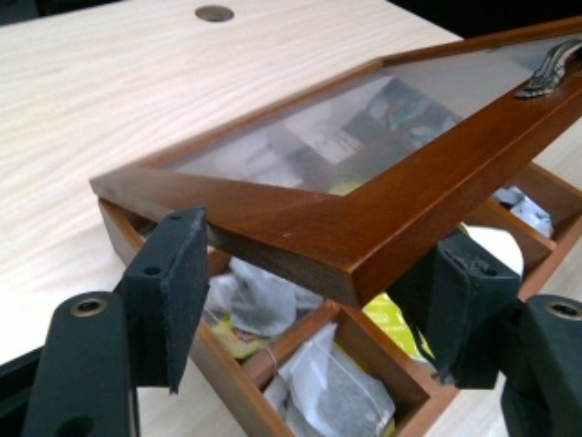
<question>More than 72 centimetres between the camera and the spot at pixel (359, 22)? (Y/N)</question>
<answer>N</answer>
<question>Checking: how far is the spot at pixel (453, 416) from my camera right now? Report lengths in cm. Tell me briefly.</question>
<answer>Somewhere near 22 centimetres.</answer>
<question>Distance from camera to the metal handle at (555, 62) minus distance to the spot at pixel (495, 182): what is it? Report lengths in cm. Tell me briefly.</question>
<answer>The metal handle at (555, 62) is 5 centimetres farther back.</answer>
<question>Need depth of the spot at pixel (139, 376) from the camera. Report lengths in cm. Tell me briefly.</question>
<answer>7 centimetres.</answer>
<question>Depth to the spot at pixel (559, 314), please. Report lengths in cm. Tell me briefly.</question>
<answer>The camera is 7 centimetres from the spot at pixel (559, 314).</answer>
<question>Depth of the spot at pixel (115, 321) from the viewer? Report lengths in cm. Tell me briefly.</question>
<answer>It's 6 centimetres away.</answer>
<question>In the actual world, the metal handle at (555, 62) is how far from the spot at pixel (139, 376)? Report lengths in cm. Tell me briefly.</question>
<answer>Roughly 16 centimetres.</answer>
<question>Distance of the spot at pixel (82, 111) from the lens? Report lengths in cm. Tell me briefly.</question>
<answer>Roughly 34 centimetres.</answer>
